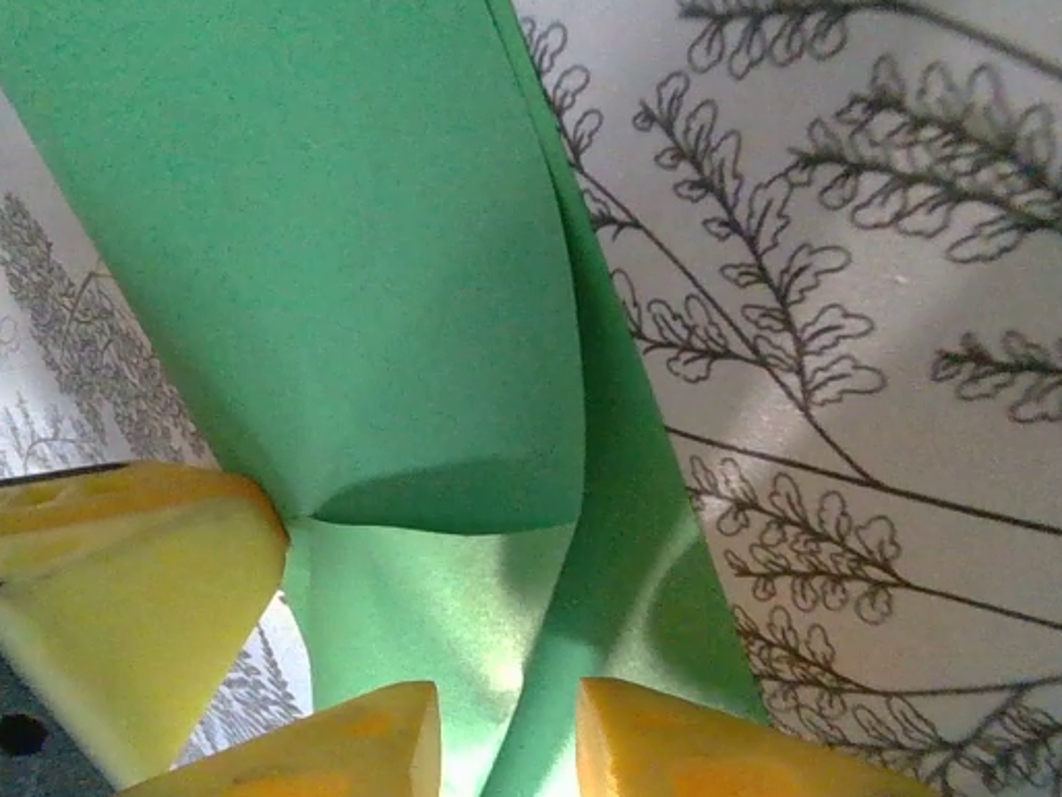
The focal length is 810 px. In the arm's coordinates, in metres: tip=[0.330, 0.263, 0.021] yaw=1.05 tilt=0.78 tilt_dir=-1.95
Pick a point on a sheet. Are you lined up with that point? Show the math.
Sheet: at (348, 247)
Where the gripper would land if lowered vertically: (558, 675)
Offset right in the image ~ -0.030 m
Offset up in the image ~ 0.047 m
Image right, in the arm's axes = (cos(yaw), sin(yaw)) = (cos(1.05), sin(1.05)) = (0.498, 0.867)
Image up, in the arm's axes = (-sin(yaw), cos(yaw)) = (-0.867, 0.498)
Move = offset right * image right + offset up * image up = -0.030 * (0.498, 0.867) + 0.047 * (-0.867, 0.498) = (-0.056, -0.003) m
Target = tip + move = (0.330, 0.263) + (-0.056, -0.003) = (0.274, 0.260) m
Length of the move = sqrt((-0.056)**2 + (-0.003)**2) = 0.056 m
Lined up (within 0.02 m)? 0.056 >= 0.02, so no
